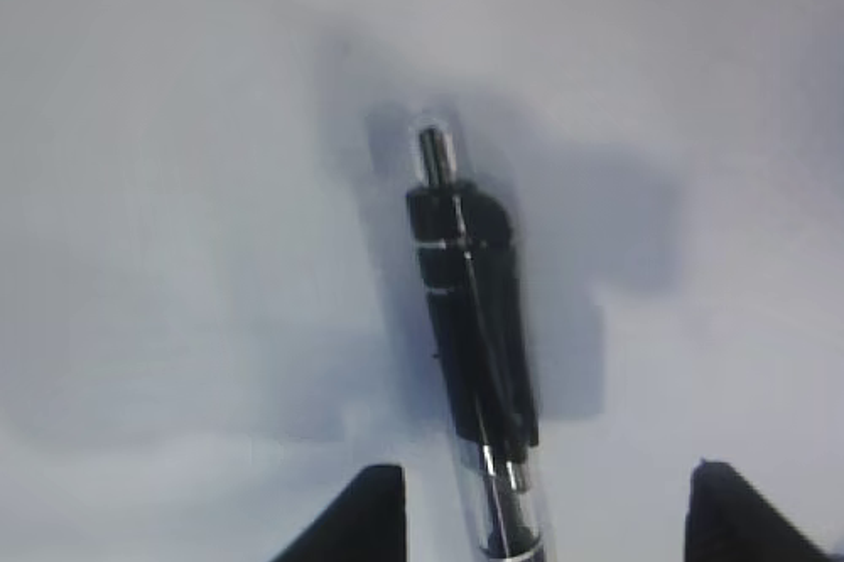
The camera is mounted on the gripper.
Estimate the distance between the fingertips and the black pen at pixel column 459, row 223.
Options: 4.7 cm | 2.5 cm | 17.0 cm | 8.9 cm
4.7 cm
